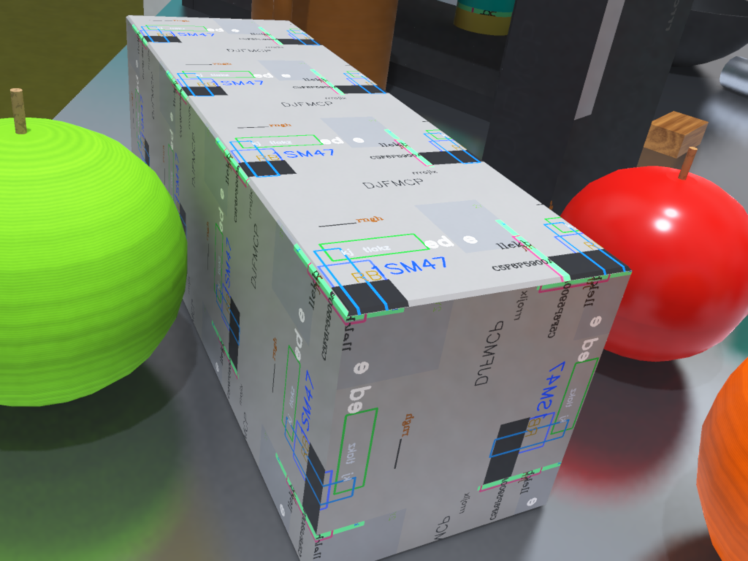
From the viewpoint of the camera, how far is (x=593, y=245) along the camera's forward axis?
0.156 m

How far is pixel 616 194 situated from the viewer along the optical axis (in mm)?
226

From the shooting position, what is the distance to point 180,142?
0.216m

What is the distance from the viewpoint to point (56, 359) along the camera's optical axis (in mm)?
163

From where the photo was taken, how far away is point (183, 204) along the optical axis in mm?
223

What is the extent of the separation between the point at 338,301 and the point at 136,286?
67 millimetres

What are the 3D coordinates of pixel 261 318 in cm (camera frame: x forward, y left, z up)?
(16.5, 2.6, -0.9)

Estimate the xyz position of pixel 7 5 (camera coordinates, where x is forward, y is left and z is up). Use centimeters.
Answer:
(350.6, 177.2, 133.0)

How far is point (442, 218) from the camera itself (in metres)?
0.158

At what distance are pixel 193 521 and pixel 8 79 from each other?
113.70 inches

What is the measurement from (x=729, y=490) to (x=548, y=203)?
0.167m

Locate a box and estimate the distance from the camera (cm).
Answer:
[365, 288], 12.8 cm

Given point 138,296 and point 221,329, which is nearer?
point 138,296

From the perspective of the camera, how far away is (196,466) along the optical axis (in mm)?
182

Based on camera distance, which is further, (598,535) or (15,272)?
(598,535)

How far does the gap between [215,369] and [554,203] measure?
16.1cm

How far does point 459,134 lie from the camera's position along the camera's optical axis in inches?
16.74

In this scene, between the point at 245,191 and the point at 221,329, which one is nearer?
the point at 245,191
